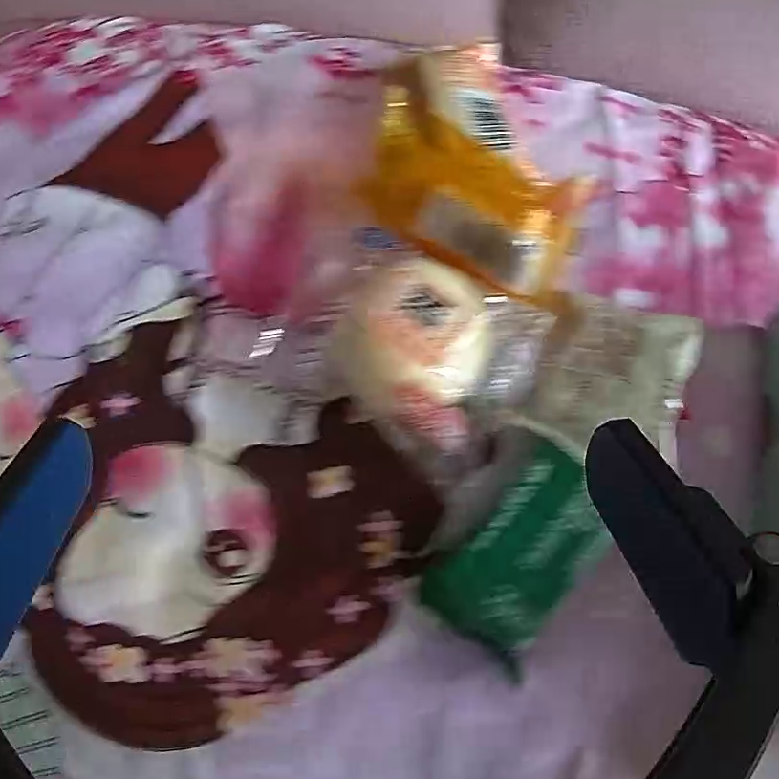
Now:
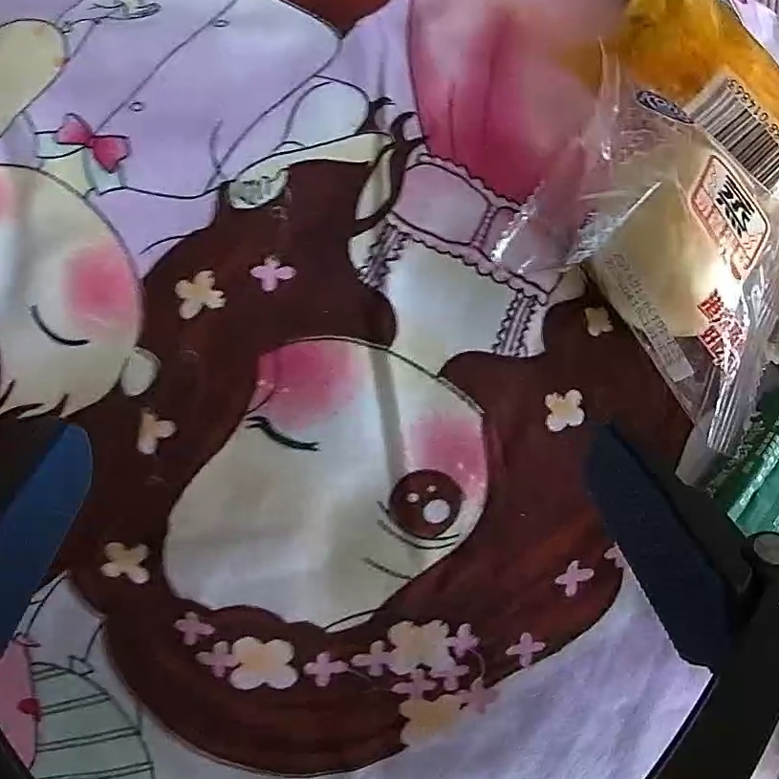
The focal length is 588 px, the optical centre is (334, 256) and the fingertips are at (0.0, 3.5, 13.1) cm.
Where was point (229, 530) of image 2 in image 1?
[96, 573]
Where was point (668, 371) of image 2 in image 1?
[395, 446]
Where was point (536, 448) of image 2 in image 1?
[311, 510]
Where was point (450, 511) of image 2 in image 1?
[247, 557]
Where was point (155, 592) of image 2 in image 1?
[53, 615]
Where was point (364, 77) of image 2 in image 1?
[180, 255]
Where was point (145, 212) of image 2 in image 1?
[42, 369]
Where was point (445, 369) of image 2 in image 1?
[240, 458]
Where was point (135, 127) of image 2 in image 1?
[32, 312]
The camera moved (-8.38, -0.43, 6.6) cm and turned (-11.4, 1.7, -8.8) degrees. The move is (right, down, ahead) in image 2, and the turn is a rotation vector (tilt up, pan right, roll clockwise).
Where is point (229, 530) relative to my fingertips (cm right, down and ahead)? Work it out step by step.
Same point in image 1: (96, 573)
Lens distortion: too large to triangulate
Estimated depth ≈ 13.8 cm
Right of the camera ≈ -2.7 cm
Down from the camera ≈ 7.0 cm
From the fingertips = (right, down, depth) - fingertips = (-2.7, 7.0, 13.8) - (0.0, 3.5, 13.1) = (-2.7, 3.5, 0.7) cm
Between the fingers? no
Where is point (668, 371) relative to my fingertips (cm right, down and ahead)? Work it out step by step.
Same point in image 1: (395, 446)
Lens distortion: too large to triangulate
Estimated depth ≈ 14.3 cm
Right of the camera ≈ 9.3 cm
Down from the camera ≈ 3.2 cm
From the fingertips = (right, down, depth) - fingertips = (9.3, 3.2, 14.3) - (0.0, 3.5, 13.1) = (9.3, -0.3, 1.2) cm
Between the fingers? no
